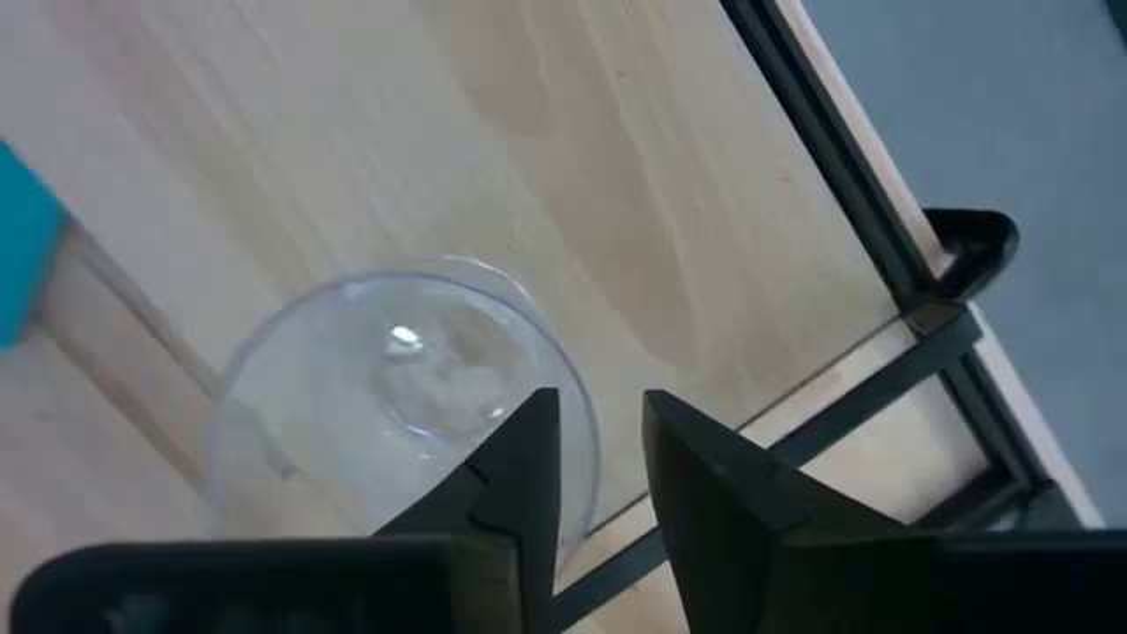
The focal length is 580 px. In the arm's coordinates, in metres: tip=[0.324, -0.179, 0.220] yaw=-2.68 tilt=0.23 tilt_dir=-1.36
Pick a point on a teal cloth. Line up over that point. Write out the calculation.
Teal cloth: at (29, 205)
Going straight down, the gripper lands at: (578, 339)
Gap right in the image ≈ -0.271 m
Gap up in the image ≈ 0.049 m
Image right, in the arm's axes = (cos(yaw), sin(yaw)) = (cos(-2.68), sin(-2.68)) = (-0.895, -0.445)
Image up, in the arm's axes = (-sin(yaw), cos(yaw)) = (0.445, -0.895)
Move = gap right × image right + gap up × image up = -0.271 × (-0.895, -0.445) + 0.049 × (0.445, -0.895) = (0.264, 0.077) m
Goal = tip + move = (0.324, -0.179) + (0.264, 0.077) = (0.588, -0.102) m
Distance to move = √(0.264² + 0.077²) = 0.275 m
Already lined up (within 0.02 m)? 0.275 ≥ 0.02, so no
